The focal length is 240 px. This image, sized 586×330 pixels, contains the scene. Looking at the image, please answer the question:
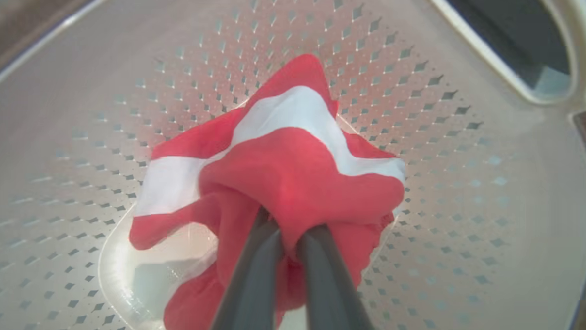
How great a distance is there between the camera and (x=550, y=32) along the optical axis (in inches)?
7.21

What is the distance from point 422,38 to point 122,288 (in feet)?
0.905

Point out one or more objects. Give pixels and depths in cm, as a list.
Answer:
- white perforated basket [423, 106]: 15.0 cm

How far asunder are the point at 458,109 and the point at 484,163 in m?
0.039

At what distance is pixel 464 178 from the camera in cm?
15.9

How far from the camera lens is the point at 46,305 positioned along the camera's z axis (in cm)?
14.3

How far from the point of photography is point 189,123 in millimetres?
180

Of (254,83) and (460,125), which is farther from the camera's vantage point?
(254,83)

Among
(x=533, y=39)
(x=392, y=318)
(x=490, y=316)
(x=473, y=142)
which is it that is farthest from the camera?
(x=533, y=39)

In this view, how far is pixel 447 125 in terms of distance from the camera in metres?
0.149

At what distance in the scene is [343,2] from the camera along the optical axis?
12.6 centimetres

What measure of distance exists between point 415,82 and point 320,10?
7.0 centimetres

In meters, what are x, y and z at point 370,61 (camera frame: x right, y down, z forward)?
(0.048, -0.064, 0.149)

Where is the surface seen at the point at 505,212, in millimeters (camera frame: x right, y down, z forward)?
(123, 28, 139)

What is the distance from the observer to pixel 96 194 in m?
0.152

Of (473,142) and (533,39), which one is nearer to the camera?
(473,142)

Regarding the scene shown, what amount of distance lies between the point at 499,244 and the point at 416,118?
8.8cm

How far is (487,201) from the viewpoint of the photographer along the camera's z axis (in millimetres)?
149
